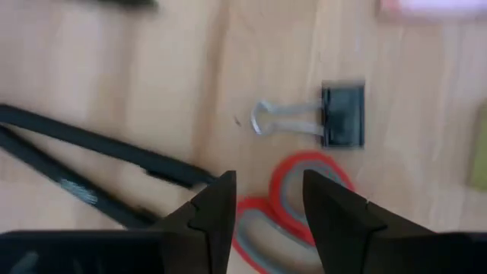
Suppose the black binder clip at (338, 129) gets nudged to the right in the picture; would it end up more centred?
no
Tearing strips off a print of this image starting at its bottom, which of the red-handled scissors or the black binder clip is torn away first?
the red-handled scissors
